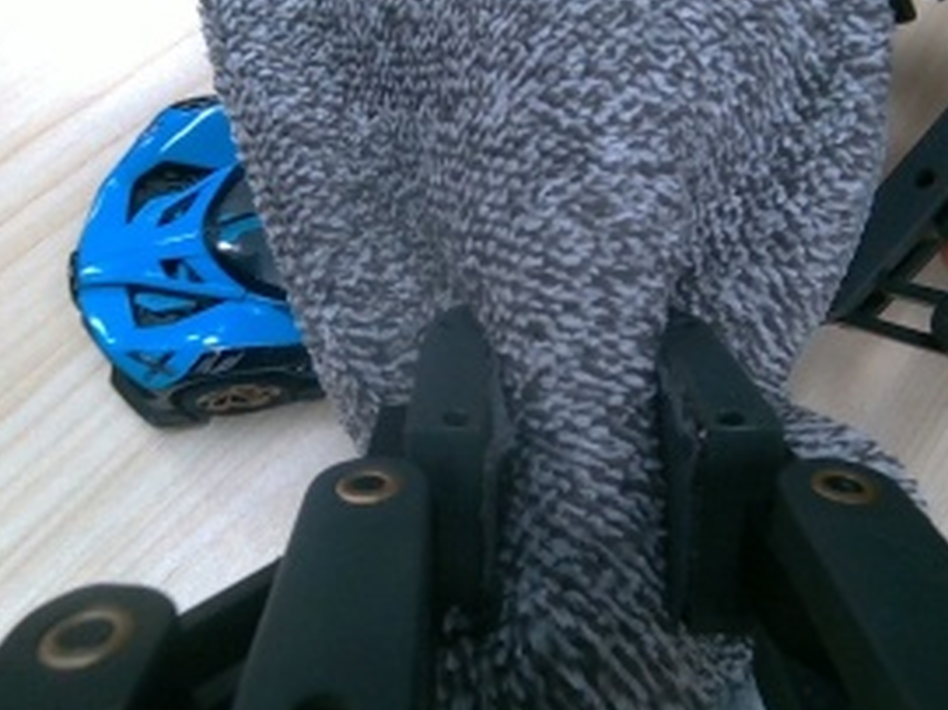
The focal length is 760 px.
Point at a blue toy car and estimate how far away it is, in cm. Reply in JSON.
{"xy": [173, 274], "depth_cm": 15.3}
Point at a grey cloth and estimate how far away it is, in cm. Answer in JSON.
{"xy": [554, 85], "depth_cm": 8.7}
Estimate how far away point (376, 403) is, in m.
0.097
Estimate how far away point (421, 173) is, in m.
0.095
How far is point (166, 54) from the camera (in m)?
0.200
